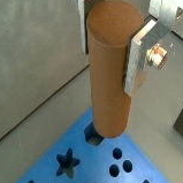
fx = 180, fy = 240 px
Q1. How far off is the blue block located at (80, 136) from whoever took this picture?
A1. 36.2 cm

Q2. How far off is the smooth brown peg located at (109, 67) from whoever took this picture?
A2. 13.1 cm

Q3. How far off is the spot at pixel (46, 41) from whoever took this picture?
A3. 45.3 cm

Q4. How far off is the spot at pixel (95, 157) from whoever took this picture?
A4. 34.0 cm

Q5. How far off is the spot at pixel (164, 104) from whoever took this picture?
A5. 45.9 cm

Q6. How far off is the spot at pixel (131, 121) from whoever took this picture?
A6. 43.6 cm

